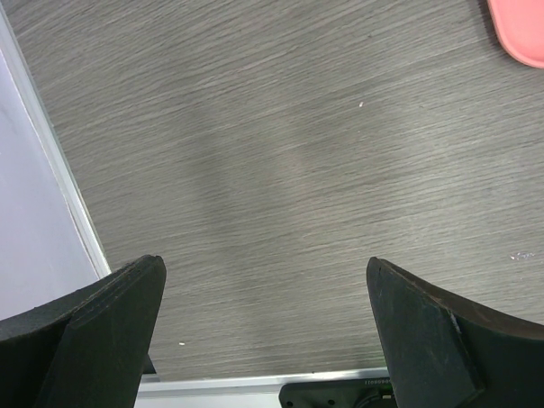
(1) In this image, how far are the gripper's fingertips from the pink tray at (527, 24) in centimeters? A rough figure will do. Format: JSON
Solution: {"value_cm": 21}
